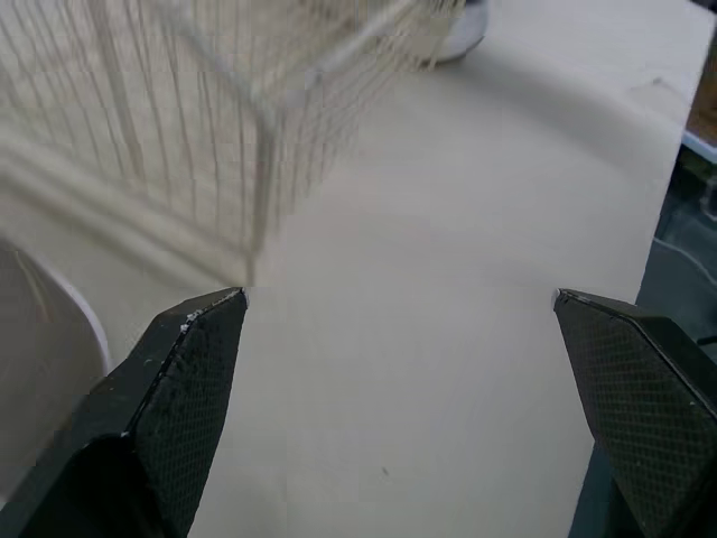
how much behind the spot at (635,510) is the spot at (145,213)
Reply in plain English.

From the viewpoint, the spot at (145,213) is farther than the spot at (635,510) by approximately 15.7 centimetres.

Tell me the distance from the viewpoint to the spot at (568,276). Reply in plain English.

The spot at (568,276) lies at roughly 26.6 centimetres from the camera.

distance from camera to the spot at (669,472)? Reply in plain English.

Looking through the camera, the spot at (669,472) is about 6.4 centimetres away.

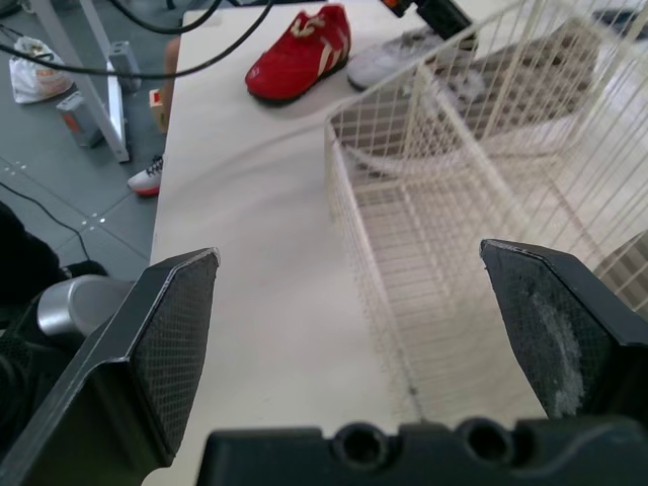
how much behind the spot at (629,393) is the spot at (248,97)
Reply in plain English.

From the viewpoint, the spot at (248,97) is farther than the spot at (629,393) by approximately 40.9 centimetres.

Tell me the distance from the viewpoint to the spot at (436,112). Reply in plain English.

The spot at (436,112) lies at roughly 26.4 centimetres from the camera.

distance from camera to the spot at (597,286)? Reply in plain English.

Looking through the camera, the spot at (597,286) is about 6.8 centimetres away.

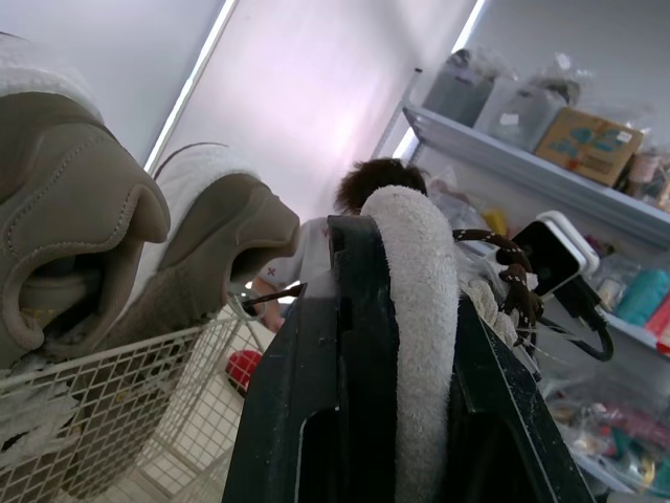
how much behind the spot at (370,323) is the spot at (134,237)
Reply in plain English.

From the viewpoint, the spot at (134,237) is farther than the spot at (370,323) by approximately 10.6 centimetres.

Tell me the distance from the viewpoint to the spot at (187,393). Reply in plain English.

The spot at (187,393) lies at roughly 38.7 centimetres from the camera.

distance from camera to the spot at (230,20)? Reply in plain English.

Looking through the camera, the spot at (230,20) is about 102.7 centimetres away.

